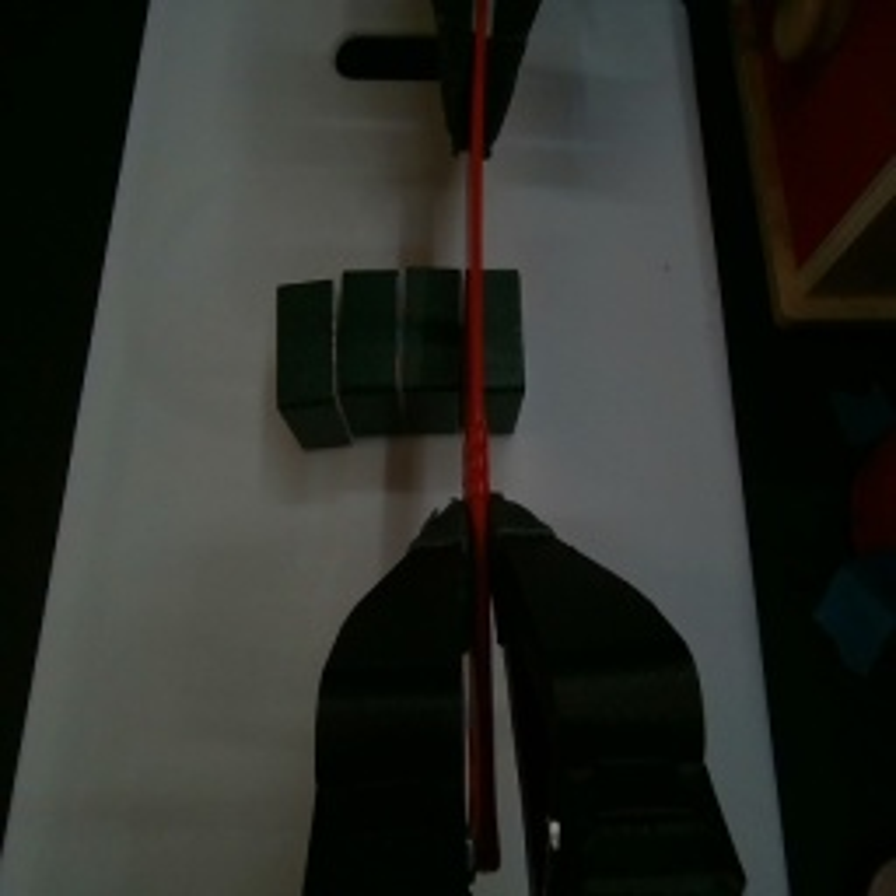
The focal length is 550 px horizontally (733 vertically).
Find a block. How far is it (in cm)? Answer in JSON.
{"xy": [302, 362], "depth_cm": 19.2}
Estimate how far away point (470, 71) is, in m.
0.17
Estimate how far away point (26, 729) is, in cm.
19.8
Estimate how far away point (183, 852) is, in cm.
18.9
